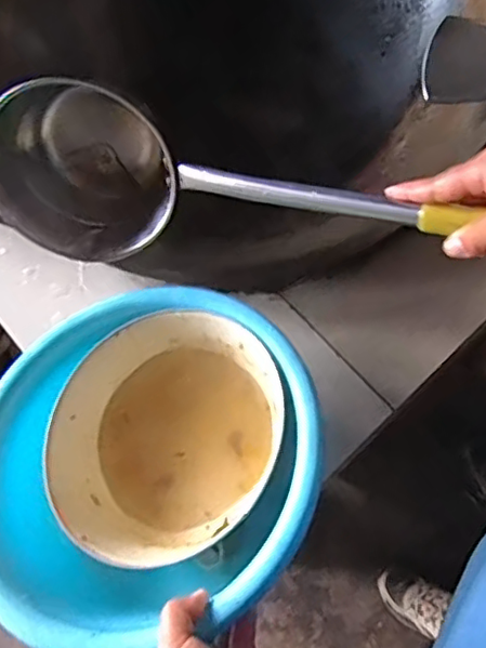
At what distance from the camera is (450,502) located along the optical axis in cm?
128.7

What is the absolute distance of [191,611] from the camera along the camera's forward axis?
438 mm

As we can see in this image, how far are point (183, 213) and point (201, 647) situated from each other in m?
0.416

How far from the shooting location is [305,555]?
1307 mm

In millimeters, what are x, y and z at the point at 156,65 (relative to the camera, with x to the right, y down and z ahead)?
(-108, -324, 793)

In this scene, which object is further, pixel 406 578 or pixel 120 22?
pixel 406 578

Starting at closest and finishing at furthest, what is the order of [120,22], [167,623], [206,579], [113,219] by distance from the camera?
[167,623], [206,579], [113,219], [120,22]

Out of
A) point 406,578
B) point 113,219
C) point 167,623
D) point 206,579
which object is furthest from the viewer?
point 406,578

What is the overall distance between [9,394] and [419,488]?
97.6 cm

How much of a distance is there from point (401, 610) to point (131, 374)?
2.952 feet

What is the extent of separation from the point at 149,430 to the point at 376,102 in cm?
45.7

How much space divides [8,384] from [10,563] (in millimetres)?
140

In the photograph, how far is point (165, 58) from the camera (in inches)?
31.28

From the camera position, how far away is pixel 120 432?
1.958 ft

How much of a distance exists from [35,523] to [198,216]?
332 millimetres

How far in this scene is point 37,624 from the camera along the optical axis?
471mm

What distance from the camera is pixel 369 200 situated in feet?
1.482

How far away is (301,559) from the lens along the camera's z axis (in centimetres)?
130.4

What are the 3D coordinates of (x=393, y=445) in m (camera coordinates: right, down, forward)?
(0.312, 0.249, 1.322)

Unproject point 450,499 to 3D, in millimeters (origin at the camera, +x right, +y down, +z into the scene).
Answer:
(420, 352, 1286)

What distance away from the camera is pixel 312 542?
52.14 inches

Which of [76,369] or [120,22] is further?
[120,22]

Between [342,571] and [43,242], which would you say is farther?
[342,571]
